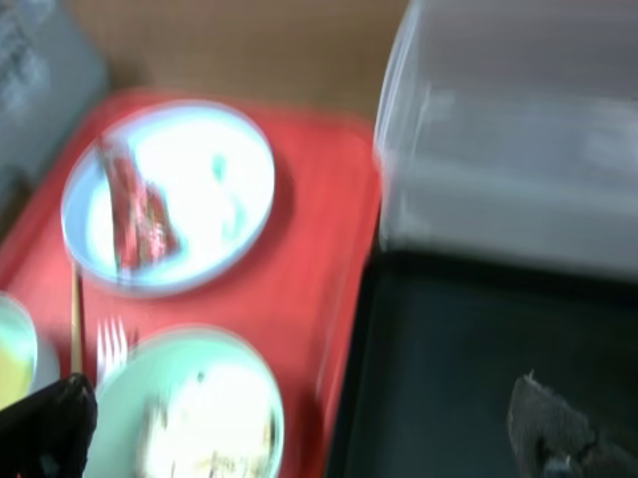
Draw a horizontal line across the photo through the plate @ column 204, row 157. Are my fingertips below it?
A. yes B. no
A
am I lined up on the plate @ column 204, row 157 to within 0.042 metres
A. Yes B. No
B
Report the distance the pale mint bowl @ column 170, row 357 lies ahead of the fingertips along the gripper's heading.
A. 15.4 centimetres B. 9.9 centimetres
A
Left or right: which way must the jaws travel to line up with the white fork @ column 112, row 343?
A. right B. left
B
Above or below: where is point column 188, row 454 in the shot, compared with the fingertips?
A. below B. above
A
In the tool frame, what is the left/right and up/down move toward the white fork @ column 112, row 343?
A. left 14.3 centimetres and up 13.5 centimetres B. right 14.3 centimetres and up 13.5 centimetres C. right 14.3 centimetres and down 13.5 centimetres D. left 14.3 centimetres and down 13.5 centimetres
D
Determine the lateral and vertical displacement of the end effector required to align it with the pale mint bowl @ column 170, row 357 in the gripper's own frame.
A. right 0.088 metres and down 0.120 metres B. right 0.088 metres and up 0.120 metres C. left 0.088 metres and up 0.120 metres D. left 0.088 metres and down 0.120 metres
D
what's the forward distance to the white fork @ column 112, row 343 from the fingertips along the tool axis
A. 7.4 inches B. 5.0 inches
A
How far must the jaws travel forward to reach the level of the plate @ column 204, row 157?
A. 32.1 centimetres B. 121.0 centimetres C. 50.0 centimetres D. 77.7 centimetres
A
